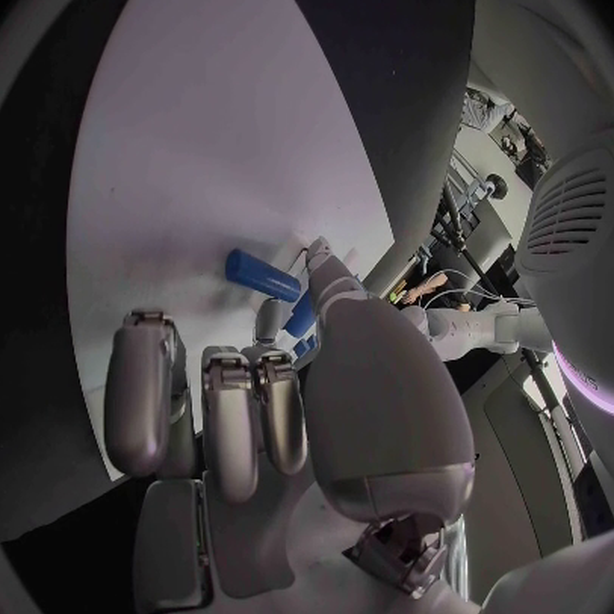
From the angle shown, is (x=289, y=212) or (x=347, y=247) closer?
(x=289, y=212)

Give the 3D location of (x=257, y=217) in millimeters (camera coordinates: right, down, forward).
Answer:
(-26, -39, 103)

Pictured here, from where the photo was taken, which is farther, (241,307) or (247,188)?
(241,307)

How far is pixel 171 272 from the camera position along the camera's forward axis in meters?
0.08

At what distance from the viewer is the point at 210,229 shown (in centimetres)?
8.6

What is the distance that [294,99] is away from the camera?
0.226ft

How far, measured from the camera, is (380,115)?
0.354 feet

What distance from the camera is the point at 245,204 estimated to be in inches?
3.62

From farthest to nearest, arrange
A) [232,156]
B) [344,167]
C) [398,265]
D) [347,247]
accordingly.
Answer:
1. [398,265]
2. [347,247]
3. [344,167]
4. [232,156]

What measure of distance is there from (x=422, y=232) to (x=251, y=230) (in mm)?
580

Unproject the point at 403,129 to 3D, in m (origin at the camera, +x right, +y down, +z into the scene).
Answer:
(0.078, -0.118, 0.133)

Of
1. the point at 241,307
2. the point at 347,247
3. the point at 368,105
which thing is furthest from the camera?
the point at 347,247

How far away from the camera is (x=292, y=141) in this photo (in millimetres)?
84

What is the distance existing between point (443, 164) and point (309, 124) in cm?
29.9

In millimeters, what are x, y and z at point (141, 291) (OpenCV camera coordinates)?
(-76, -7, 75)

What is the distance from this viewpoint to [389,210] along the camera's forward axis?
0.24m

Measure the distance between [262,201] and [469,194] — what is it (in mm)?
1726

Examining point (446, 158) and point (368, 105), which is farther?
point (446, 158)

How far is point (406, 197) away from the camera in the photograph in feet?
0.81

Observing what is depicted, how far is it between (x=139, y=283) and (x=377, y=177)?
0.592 ft

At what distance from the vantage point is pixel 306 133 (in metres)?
0.09

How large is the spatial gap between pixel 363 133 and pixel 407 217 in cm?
24.9

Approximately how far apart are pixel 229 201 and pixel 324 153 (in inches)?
2.26
